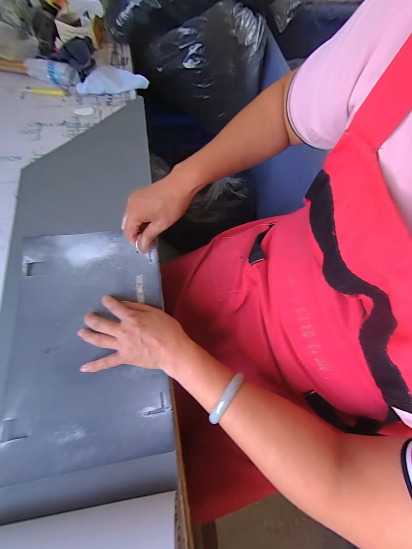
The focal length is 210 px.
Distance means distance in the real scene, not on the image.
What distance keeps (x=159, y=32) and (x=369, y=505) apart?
959 mm

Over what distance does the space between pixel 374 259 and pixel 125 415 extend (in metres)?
0.337

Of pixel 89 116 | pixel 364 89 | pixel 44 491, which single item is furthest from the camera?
pixel 89 116

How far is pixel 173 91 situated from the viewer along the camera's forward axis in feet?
2.306

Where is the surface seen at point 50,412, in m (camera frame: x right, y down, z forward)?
(-0.212, 0.190, 0.275)

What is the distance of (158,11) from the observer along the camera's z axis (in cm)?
56.9

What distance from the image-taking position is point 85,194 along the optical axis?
56.6 centimetres

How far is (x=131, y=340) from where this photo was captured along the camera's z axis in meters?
0.280

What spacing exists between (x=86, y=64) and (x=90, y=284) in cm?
52.4

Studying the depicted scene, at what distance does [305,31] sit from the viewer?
86.3 centimetres

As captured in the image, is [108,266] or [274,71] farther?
[274,71]

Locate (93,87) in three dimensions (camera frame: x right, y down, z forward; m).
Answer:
(-0.265, -0.434, 0.525)

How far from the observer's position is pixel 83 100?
53.0 centimetres

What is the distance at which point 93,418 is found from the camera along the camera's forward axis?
10.96 inches

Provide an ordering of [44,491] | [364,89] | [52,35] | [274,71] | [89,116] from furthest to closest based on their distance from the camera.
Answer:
1. [274,71]
2. [52,35]
3. [89,116]
4. [44,491]
5. [364,89]

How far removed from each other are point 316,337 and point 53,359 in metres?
0.368

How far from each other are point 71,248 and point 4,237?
0.132 meters

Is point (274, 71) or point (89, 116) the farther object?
point (274, 71)

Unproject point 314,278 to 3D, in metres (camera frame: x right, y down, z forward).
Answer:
(0.133, 0.007, 0.266)

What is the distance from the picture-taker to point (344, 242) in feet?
0.622

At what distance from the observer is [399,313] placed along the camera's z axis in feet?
0.513

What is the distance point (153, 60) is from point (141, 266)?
638mm

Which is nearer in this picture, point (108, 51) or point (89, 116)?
point (89, 116)
